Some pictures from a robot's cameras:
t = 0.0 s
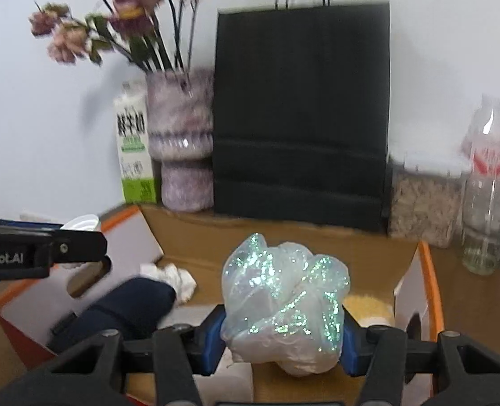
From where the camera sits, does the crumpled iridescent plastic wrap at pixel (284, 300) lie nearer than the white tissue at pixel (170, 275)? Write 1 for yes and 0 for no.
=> 1
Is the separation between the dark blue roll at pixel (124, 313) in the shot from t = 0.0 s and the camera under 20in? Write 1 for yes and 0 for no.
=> 1
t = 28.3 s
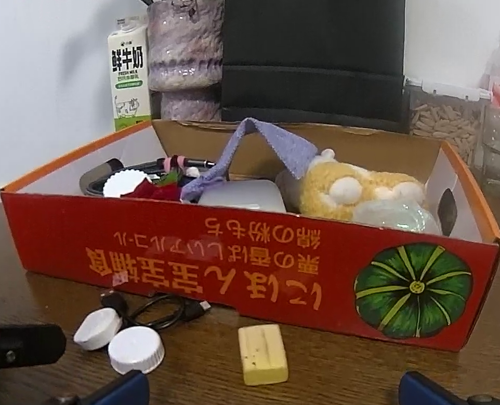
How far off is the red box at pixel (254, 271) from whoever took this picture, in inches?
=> about 7.9in
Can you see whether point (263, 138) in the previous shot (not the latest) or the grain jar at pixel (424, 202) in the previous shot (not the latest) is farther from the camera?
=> point (263, 138) in the previous shot (not the latest)
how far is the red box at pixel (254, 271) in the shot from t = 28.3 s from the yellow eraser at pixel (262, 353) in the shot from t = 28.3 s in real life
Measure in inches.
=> about 1.7in
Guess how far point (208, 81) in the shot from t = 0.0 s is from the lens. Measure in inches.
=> about 19.8in
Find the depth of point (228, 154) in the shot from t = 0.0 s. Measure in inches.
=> about 19.5in
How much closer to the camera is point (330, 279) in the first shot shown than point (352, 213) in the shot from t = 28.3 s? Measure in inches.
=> 4.9in
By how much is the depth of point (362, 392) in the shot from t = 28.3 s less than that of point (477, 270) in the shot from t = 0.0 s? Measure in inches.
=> 7.3in
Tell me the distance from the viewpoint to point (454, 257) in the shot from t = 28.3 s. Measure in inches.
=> about 6.3in
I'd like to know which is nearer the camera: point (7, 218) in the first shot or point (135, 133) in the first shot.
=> point (135, 133) in the first shot
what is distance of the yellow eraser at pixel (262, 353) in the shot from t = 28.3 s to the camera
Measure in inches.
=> about 6.9in
